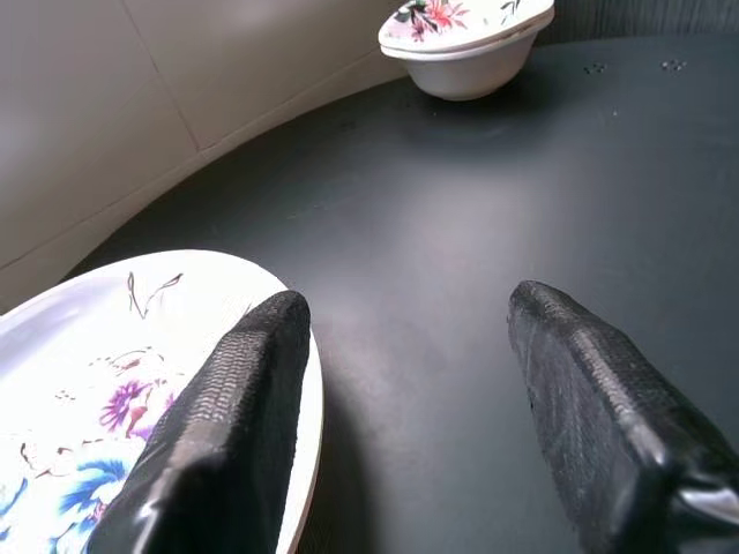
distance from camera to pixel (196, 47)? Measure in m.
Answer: 0.349 meters.
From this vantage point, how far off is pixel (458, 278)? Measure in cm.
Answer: 21.4 centimeters.
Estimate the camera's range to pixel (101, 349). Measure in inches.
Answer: 8.5 inches.
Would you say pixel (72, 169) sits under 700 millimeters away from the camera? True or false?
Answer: True.
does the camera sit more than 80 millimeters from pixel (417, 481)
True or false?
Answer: True.
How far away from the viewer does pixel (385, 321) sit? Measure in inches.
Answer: 8.1 inches.
